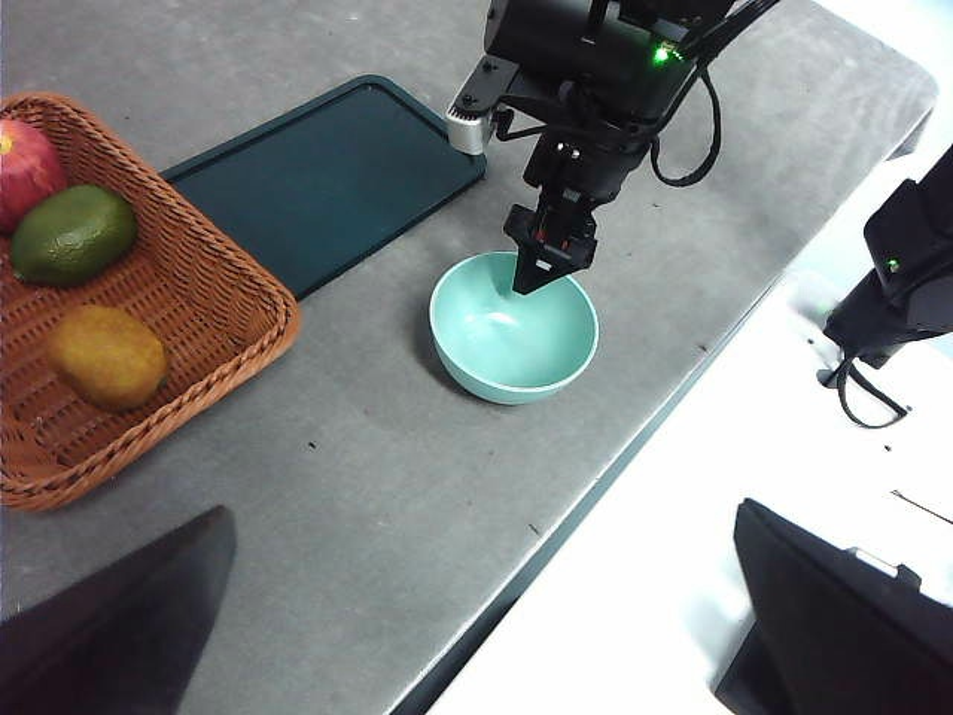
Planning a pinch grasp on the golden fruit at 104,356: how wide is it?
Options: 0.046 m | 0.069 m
0.069 m
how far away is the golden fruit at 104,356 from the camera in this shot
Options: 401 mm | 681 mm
401 mm
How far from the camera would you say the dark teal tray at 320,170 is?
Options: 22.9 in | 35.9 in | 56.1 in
22.9 in
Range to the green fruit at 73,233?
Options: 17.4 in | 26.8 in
17.4 in
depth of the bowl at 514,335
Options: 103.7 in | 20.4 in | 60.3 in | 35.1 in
20.4 in
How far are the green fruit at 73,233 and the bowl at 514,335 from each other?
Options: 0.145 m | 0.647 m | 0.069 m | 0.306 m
0.306 m
